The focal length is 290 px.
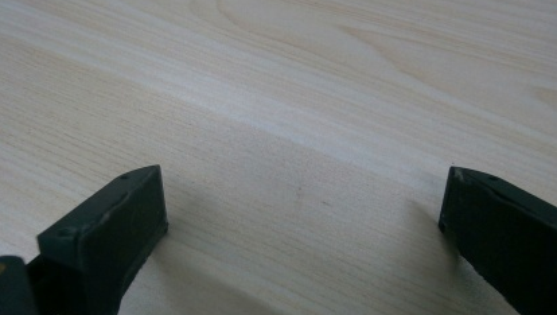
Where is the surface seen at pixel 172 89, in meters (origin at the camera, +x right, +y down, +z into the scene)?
(-0.046, -0.030, 0.128)

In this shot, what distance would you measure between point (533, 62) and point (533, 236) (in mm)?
118

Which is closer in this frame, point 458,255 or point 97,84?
point 458,255

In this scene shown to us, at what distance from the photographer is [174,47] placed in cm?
13.9

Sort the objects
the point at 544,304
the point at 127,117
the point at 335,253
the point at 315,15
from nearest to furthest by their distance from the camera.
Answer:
the point at 544,304 < the point at 335,253 < the point at 127,117 < the point at 315,15

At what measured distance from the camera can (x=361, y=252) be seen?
98 mm

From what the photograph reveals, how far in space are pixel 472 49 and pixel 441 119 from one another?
0.048 meters

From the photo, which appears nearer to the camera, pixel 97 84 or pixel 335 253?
pixel 335 253

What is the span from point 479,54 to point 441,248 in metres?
0.099

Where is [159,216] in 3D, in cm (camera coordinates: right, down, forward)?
(-3.4, 1.7, 8.3)

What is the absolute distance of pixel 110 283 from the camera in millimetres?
64

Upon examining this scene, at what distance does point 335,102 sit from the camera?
125 millimetres

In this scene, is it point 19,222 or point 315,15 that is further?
point 315,15

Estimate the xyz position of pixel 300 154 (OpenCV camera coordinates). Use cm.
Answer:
(0.9, -0.1, 11.4)

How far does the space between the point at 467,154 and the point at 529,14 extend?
100mm

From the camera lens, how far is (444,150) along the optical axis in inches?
4.57

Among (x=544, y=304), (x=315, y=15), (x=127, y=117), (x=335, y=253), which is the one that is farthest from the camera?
(x=315, y=15)

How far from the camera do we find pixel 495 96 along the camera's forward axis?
0.129 meters

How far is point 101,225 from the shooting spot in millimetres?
61

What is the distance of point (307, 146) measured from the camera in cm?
11.6

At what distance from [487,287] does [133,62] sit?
0.165m

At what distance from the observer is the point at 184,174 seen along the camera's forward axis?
11.0 centimetres

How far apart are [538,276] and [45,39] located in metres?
0.204
